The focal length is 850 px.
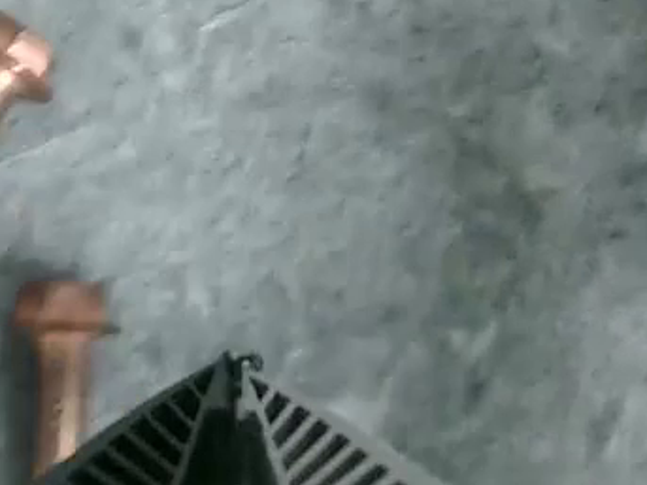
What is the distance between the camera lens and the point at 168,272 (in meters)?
0.168

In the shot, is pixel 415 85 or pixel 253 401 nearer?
pixel 253 401

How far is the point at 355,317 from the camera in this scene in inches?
6.89

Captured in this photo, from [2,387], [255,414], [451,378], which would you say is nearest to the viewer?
[255,414]

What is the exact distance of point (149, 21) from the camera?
6.98 inches

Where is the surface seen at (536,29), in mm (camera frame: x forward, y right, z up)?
(199, 49, 49)

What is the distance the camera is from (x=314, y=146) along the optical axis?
18.0cm

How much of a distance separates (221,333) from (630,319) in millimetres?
90

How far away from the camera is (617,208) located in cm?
19.4

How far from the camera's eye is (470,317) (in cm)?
18.1

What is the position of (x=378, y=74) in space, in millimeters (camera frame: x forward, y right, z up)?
(187, 12, 37)

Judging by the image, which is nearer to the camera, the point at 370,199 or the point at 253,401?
the point at 253,401

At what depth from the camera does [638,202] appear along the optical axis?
0.641 feet

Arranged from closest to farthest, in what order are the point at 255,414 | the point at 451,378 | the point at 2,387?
the point at 255,414
the point at 2,387
the point at 451,378

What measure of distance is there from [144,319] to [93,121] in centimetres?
4.1

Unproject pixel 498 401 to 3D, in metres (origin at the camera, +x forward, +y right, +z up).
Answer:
(0.179, 0.036, -0.033)

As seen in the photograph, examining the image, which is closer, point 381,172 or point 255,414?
point 255,414

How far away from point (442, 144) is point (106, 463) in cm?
10.9

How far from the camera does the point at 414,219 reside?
7.17 inches

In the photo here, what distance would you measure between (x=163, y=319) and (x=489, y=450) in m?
0.072

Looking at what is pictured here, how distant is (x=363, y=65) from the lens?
0.187 m

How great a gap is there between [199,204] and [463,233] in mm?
57

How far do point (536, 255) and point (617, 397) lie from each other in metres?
0.034
